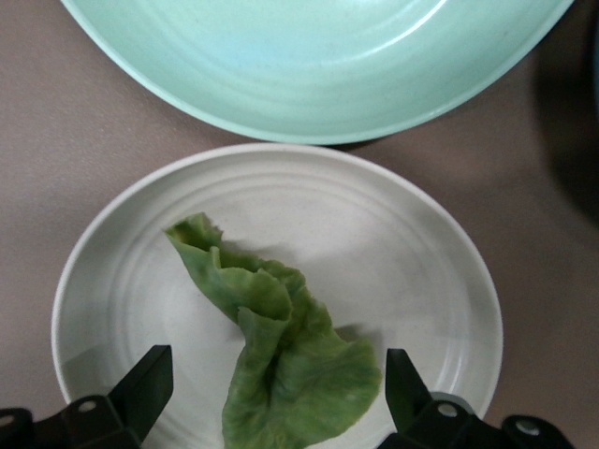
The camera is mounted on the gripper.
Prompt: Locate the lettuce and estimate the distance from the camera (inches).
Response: x=275, y=355, 6.3 inches

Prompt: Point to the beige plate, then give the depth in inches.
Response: x=412, y=253, 6.3 inches

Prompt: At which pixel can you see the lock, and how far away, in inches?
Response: I can't see the lock here.

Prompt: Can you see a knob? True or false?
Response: False.

